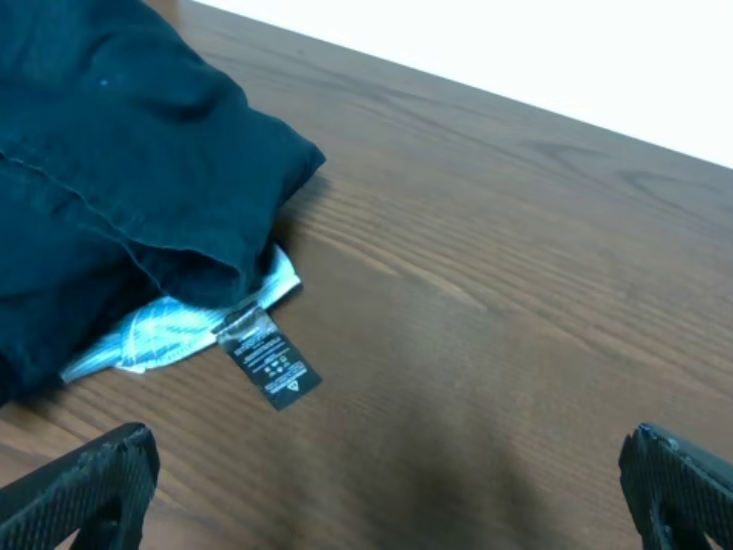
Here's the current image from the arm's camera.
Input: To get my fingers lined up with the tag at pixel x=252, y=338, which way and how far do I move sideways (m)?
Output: 0.078 m to the left
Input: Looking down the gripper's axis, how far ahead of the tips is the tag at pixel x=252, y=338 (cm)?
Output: 16.2 cm
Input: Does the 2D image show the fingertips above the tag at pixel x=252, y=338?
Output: no
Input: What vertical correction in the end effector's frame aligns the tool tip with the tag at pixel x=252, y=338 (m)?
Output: 0.081 m down
